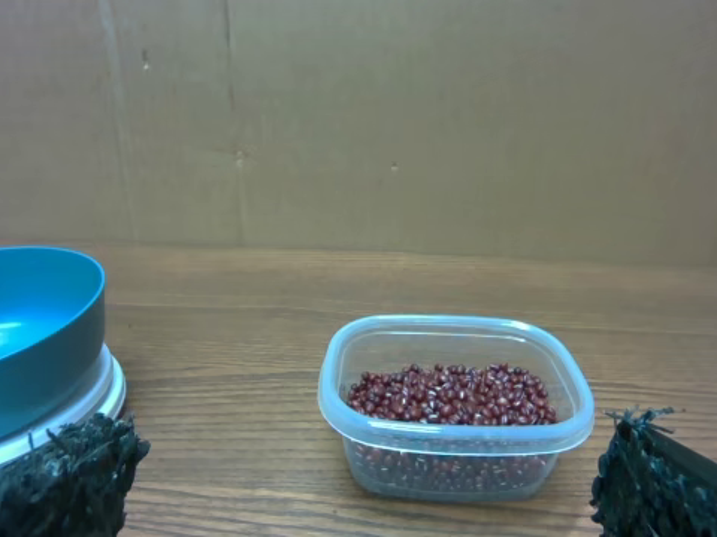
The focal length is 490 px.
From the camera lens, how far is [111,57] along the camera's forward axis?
56.2cm

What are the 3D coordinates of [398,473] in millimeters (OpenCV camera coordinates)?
(23, 117, 276)

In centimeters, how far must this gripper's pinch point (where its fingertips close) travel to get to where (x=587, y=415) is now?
21.1

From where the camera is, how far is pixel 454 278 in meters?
0.57

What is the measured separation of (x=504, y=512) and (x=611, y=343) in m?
0.23

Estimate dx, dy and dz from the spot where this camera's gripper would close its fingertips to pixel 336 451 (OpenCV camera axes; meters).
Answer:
(-0.018, 0.090, 0.235)

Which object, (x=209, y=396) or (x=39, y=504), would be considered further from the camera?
(x=209, y=396)

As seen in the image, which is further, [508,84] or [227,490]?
[508,84]

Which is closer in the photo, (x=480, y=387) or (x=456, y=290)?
(x=480, y=387)

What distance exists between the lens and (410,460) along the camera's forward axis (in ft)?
0.87

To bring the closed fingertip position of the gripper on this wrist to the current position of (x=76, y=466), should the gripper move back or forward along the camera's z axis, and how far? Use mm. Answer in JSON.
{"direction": "back", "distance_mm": 17}

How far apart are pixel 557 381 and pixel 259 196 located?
1.426ft

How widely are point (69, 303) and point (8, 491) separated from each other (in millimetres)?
351

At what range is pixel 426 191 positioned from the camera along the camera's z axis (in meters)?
0.60

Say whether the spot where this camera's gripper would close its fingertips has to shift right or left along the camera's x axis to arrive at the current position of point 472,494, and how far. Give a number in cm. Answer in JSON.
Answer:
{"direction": "right", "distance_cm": 6.5}

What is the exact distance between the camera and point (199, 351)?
432mm

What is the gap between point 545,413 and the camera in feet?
0.99

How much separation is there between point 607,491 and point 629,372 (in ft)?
1.21

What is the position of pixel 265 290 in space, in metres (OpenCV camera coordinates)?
(-0.102, 0.024, 0.538)

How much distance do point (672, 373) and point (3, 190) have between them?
789mm

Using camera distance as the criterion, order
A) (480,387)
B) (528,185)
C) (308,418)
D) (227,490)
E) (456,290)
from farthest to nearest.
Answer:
(528,185)
(456,290)
(308,418)
(480,387)
(227,490)

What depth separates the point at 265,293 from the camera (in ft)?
1.74

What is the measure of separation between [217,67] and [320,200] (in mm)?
193

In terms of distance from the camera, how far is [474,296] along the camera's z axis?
0.53 meters

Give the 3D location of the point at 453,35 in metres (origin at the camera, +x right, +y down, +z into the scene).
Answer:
(0.106, -0.259, 0.529)

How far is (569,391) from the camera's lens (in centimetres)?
29.1

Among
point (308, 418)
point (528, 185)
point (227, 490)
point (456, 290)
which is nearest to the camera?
point (227, 490)
